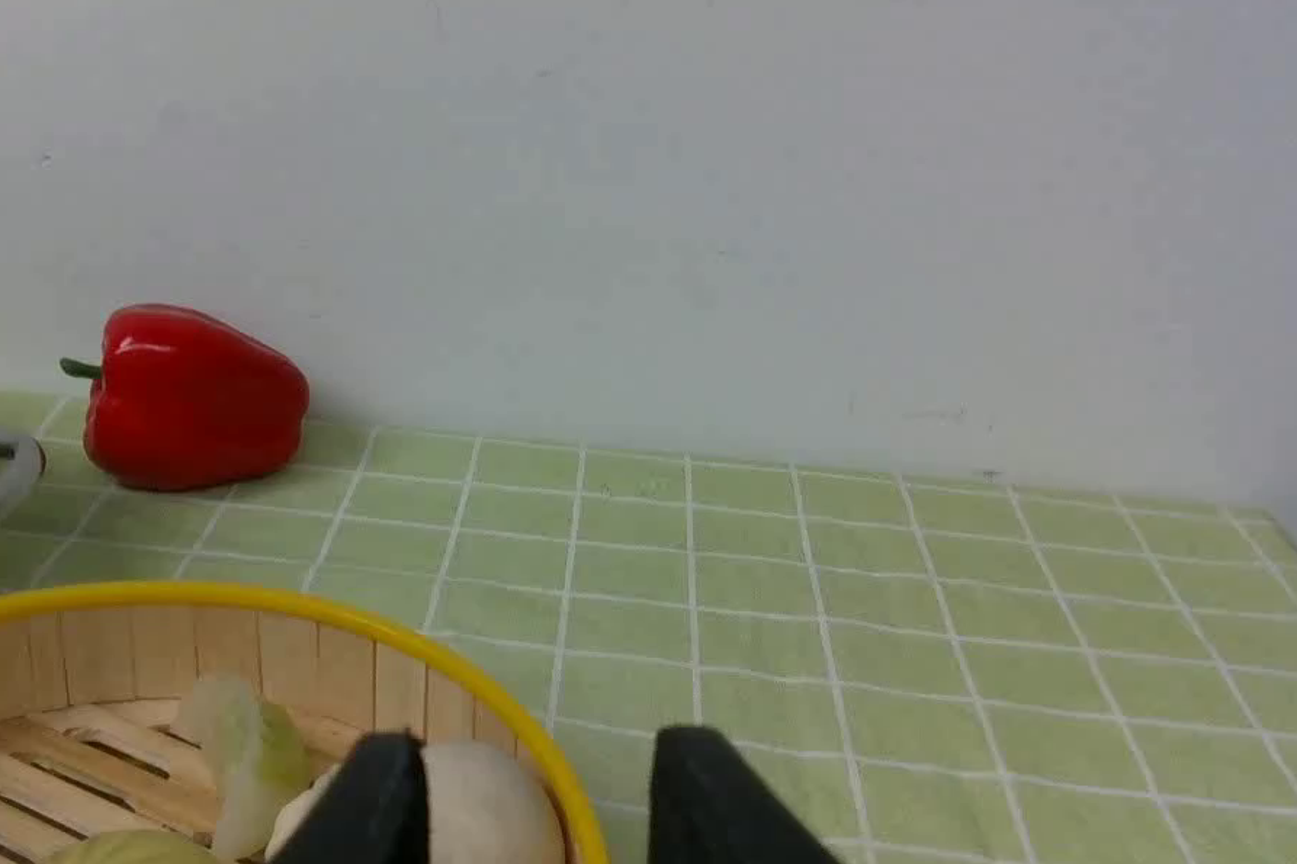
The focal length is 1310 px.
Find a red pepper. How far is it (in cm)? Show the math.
Pixel: (198, 392)
Endpoints: (90, 397), (308, 397)
Size in pixels = 308 - 90 = 218 px
Real size ≈ 8.8 cm
Distance from the camera = focal length · real size / size in pixels = 1310 · 8.8 / 218 = 52.9 cm
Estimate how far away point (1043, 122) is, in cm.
52.3
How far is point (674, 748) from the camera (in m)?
0.11
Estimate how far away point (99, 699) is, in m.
0.41
